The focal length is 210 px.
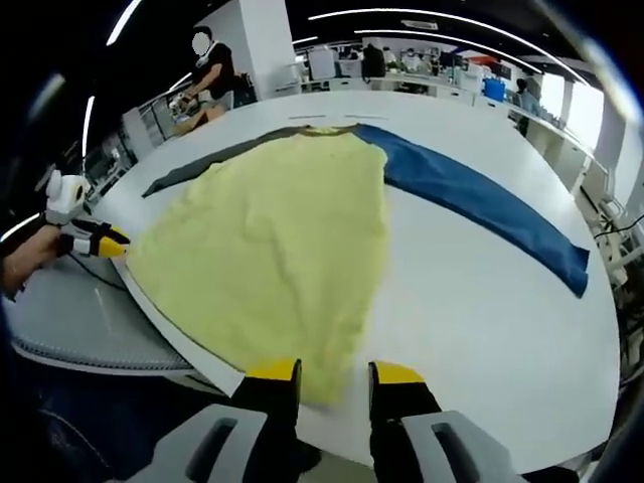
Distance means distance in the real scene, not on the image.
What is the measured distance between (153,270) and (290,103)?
0.87 m

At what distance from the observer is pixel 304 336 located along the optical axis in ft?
0.45

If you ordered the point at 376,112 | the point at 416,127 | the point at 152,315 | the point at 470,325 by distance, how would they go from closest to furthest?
the point at 470,325 < the point at 152,315 < the point at 416,127 < the point at 376,112

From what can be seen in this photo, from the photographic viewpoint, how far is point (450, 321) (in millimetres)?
126

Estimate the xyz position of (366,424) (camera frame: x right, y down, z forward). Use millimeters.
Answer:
(22, 98, 100)

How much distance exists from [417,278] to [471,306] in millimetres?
48

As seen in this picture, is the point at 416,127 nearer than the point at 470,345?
No

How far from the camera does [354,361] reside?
0.404ft

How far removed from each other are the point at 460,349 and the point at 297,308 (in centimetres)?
11.8

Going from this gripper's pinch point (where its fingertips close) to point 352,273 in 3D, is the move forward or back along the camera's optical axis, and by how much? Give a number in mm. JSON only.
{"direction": "forward", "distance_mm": 31}

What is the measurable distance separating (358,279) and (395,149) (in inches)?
8.97

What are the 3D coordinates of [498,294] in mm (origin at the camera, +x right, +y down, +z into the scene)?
(130, 26, 127)

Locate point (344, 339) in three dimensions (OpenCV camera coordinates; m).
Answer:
(0.009, 0.051, 0.132)

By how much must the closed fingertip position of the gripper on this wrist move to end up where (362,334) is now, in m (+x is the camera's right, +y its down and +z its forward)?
(0.010, -0.007, 0.005)

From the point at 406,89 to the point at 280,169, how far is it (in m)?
4.76

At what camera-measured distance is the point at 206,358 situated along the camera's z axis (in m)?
0.14

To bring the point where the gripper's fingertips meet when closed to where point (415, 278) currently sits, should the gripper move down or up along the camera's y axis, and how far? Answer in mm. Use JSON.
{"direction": "up", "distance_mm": 42}

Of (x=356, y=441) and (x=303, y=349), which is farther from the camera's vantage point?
(x=303, y=349)

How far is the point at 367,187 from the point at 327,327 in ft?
0.48

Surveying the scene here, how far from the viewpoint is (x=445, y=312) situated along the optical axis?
0.13 metres

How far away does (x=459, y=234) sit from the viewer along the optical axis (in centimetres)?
16.4

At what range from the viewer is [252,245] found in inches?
7.60

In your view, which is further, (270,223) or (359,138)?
(359,138)

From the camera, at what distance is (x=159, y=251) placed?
22.4cm

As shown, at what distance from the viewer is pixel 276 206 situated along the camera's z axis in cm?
21.8

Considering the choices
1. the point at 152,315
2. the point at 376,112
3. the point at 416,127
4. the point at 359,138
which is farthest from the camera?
the point at 376,112

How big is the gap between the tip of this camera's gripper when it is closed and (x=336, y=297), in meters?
0.04
